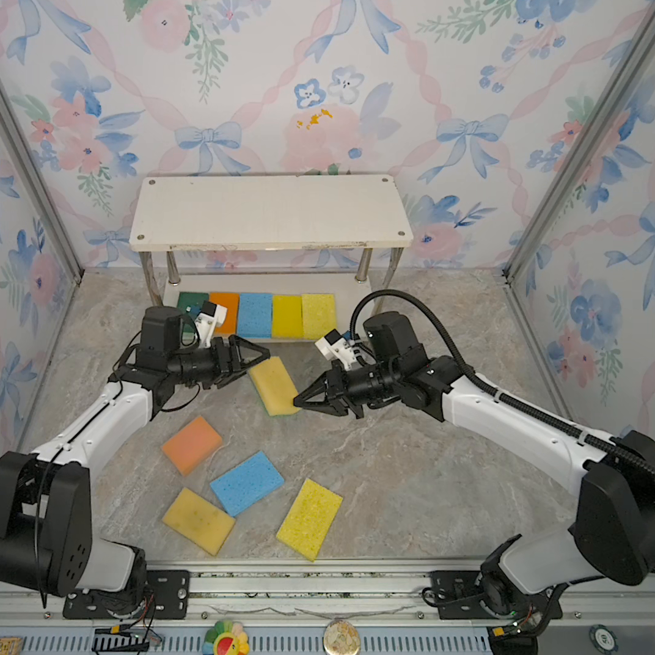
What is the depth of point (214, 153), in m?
1.010
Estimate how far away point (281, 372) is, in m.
0.806
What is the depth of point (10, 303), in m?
0.969
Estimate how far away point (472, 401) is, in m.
0.566
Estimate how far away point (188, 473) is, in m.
0.881
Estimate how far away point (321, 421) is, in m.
0.960
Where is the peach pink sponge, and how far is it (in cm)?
(190, 446), 90.9 cm
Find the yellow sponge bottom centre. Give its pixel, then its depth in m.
(307, 526), 0.814 m
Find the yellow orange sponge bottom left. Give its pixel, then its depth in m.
(202, 523), 0.813 m
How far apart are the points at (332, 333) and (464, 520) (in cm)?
42.5
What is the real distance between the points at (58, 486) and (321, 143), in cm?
84.0
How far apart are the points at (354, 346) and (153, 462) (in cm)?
45.9
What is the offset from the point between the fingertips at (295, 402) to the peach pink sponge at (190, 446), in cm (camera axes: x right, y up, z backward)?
-20.0, -11.3, -13.9
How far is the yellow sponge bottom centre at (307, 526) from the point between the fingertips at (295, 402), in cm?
23.5
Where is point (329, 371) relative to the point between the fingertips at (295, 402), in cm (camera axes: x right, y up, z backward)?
5.4, 5.6, 2.5
